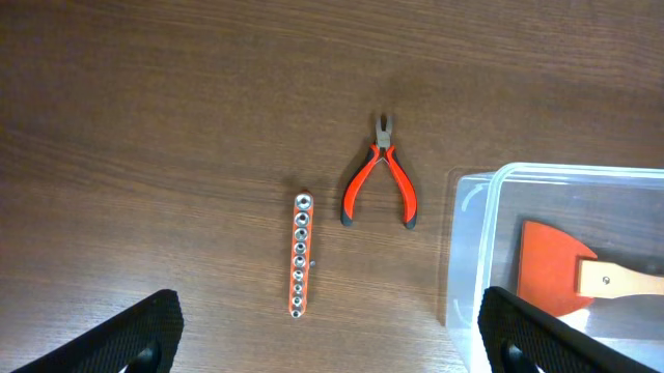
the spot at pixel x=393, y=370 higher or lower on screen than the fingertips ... lower
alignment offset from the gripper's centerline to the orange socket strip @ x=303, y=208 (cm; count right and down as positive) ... -2.7, 8.5
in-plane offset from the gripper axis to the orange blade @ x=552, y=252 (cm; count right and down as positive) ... 21.6, 13.0
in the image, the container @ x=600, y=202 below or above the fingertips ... above
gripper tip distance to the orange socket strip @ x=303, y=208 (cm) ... 22.2
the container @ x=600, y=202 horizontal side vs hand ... right
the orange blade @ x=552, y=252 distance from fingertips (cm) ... 31.9
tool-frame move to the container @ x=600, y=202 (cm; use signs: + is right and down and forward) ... 27.1, 9.0, 22.6
